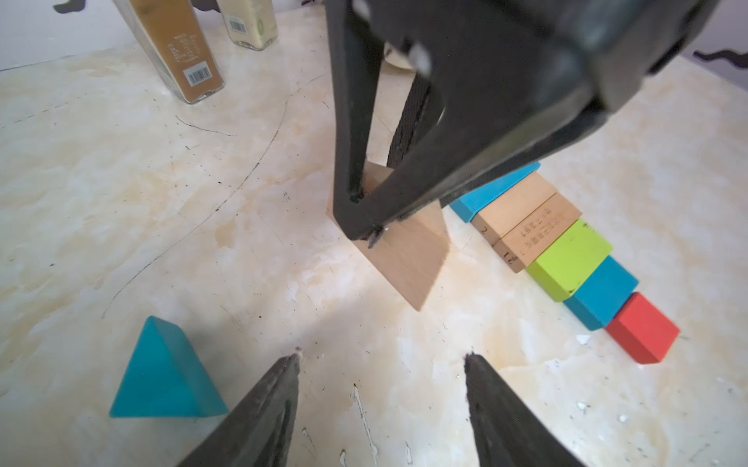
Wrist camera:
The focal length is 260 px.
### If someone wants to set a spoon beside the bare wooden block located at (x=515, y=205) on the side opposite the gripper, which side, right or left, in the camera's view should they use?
Right.

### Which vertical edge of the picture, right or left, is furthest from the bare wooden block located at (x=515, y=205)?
Left.

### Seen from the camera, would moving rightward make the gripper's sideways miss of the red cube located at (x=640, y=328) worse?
No.

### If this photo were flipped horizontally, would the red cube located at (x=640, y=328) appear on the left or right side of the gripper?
Left.

